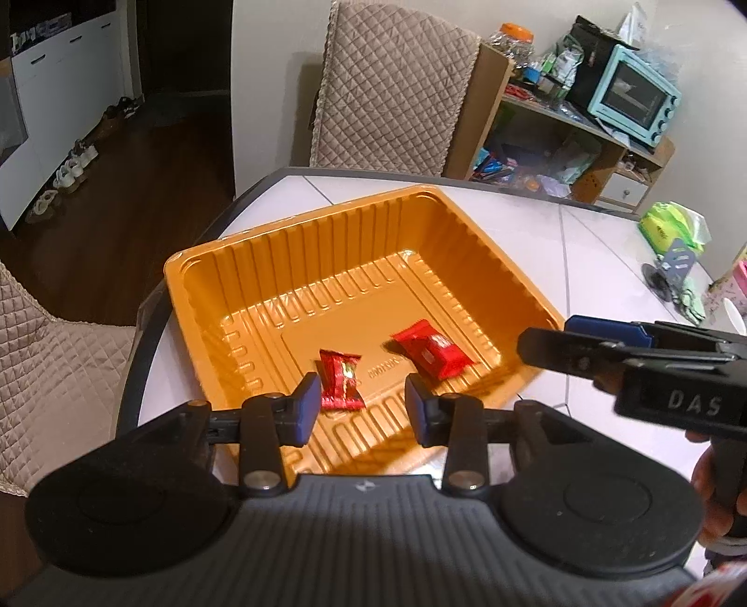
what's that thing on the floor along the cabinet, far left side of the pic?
It's a row of shoes.
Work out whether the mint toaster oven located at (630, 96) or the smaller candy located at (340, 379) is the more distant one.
The mint toaster oven
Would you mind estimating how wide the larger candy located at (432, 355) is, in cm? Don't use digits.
Three centimetres
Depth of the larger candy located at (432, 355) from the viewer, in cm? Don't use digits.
Twenty-seven centimetres
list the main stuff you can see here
There's an orange tray with two red-wrapped pieces, a white table, quilted chair covers, a toaster oven on a shelf unit, shoes on the floor, and a black gripper.
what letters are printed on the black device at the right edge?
The letters DAS are printed on it.
